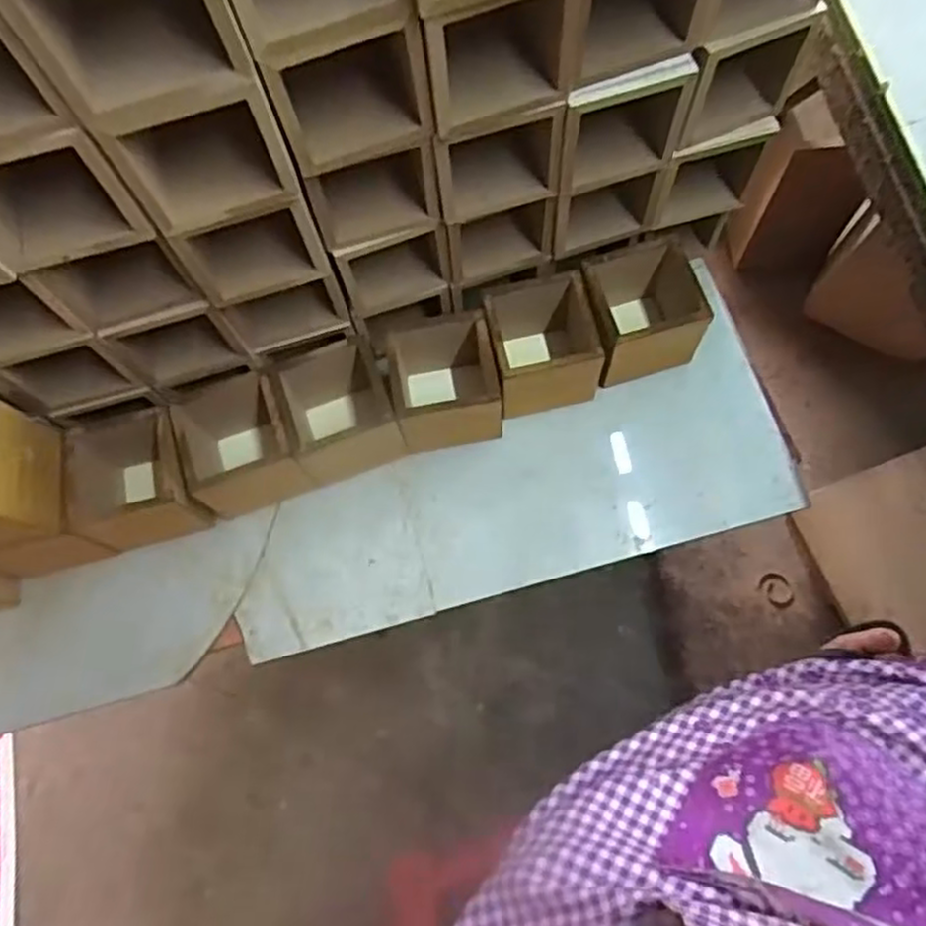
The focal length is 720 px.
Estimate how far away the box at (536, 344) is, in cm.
66.2
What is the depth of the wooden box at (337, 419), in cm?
64.6
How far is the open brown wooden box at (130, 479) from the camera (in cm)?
62.9
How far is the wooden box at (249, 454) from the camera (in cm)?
64.2
